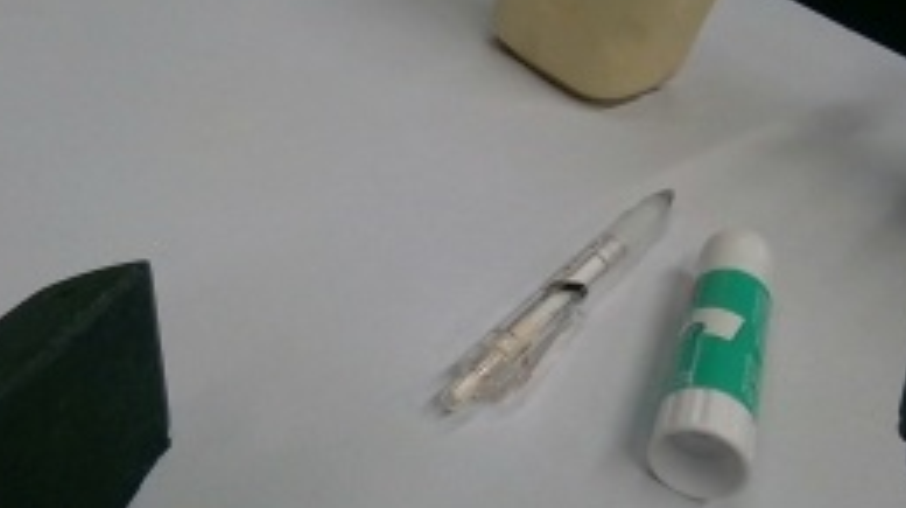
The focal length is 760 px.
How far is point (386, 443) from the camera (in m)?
0.19
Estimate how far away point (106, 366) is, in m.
0.07
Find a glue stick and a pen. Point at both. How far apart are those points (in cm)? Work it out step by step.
Glue stick: at (697, 457), depth ~ 19.0 cm
Pen: at (494, 369), depth ~ 20.4 cm
Gap across the image ~ 5.4 cm
Depth gap = 20.4 - 19.0 = 1.4 cm
Straight-line distance = sqrt(gap across the image**2 + depth gap**2) = sqrt(5.4**2 + 1.4**2) = 5.6 cm
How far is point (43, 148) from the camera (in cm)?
23.4
